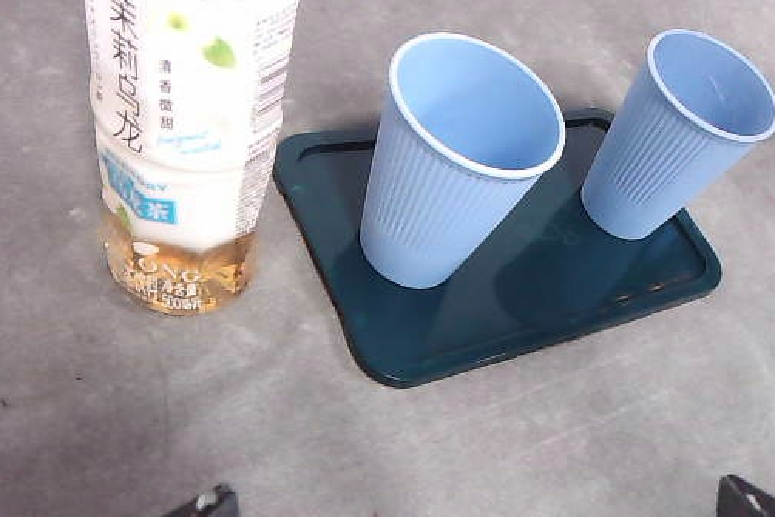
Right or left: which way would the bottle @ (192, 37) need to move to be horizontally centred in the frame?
right
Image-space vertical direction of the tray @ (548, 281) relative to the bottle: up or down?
down
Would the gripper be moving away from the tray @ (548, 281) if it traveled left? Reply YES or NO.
YES
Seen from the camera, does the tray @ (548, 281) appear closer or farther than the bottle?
farther
